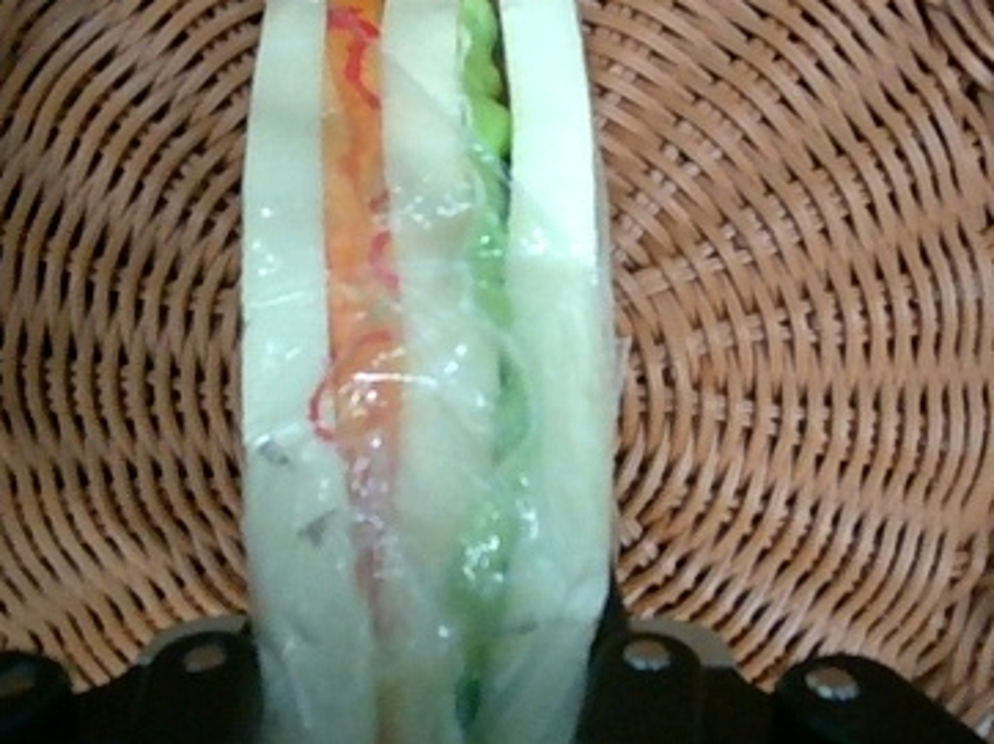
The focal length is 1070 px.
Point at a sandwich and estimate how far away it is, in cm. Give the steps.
Location: (424, 363)
Edges: (243, 410), (616, 410)
Apparent size = 616 - 243 = 373 px
Real size: about 4.7 cm
Depth = focal length * real size / apparent size = 1070 * 4.7 / 373 = 13.5 cm
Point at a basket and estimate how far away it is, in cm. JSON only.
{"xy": [976, 251], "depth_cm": 20.1}
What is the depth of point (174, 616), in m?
0.212
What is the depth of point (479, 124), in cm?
15.1
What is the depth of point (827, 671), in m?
0.113
